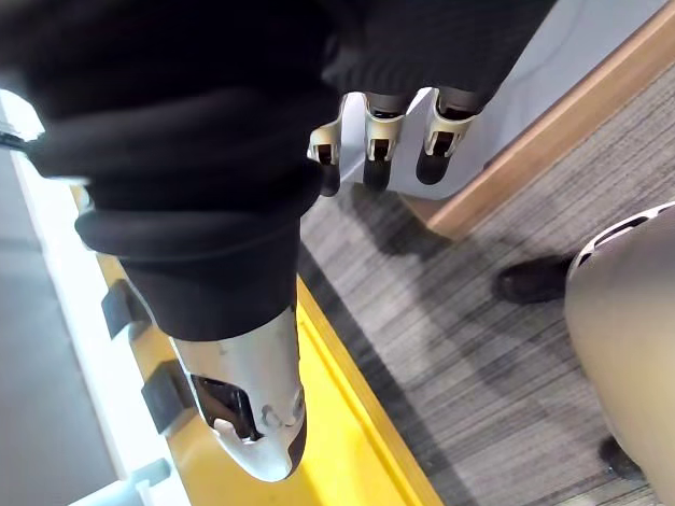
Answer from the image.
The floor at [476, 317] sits 23 inches from the camera.
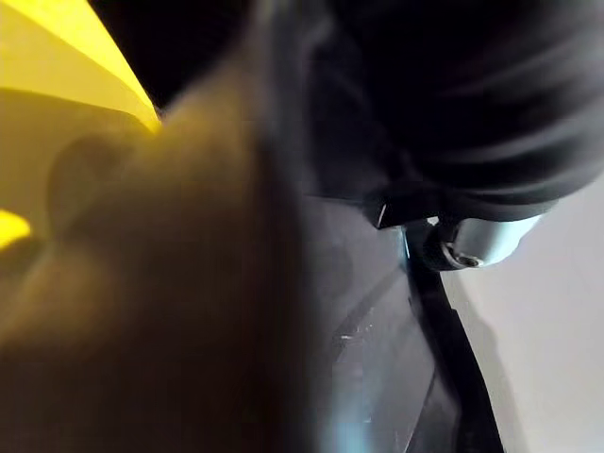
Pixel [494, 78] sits 3 inches from the camera.
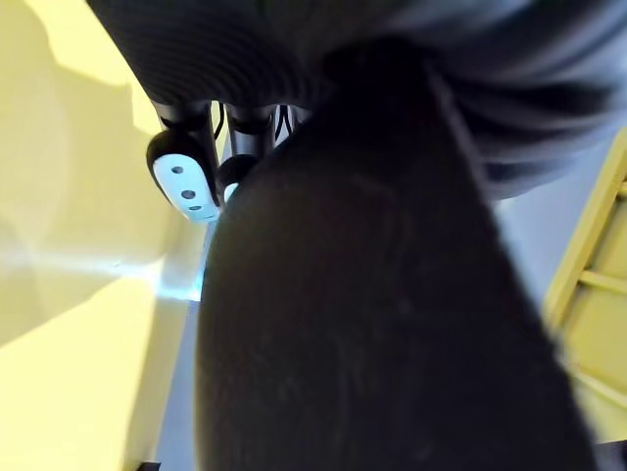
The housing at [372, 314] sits 2 inches from the camera.
